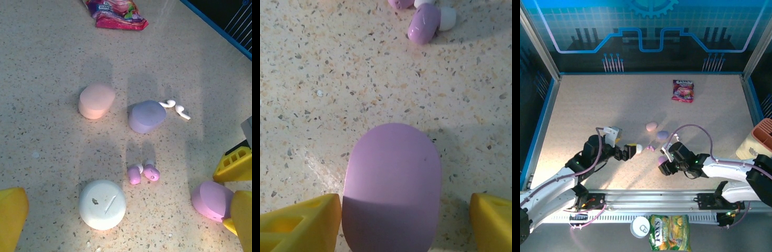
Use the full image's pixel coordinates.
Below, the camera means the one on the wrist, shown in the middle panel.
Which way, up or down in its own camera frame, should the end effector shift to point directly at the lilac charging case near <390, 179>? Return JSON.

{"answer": "up"}

